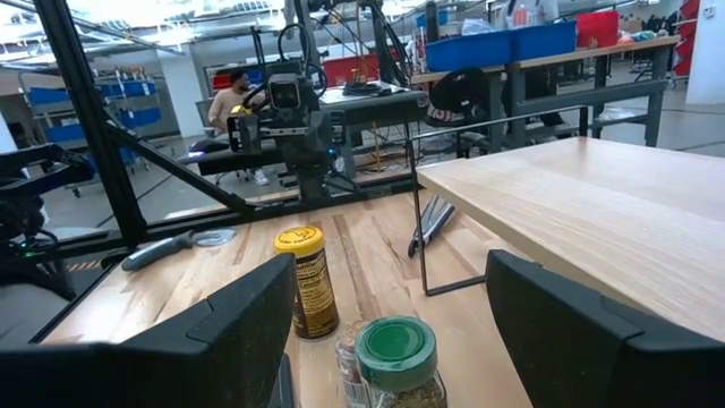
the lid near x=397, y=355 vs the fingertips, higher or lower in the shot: lower
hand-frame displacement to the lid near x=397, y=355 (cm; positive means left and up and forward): [-0.8, -8.3, +5.6]
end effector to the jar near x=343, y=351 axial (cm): 12.8
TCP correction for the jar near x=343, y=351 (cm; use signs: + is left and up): [+2.3, -14.6]
